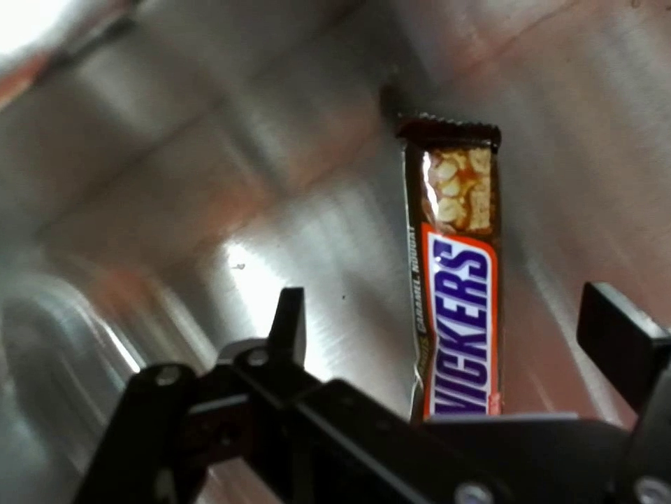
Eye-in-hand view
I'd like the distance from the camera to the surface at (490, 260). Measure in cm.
16.4cm
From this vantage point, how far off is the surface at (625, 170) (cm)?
17.7cm
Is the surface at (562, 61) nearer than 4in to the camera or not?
no
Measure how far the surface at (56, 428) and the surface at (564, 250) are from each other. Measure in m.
0.188m
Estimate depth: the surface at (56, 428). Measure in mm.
175mm
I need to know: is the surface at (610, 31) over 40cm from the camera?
no
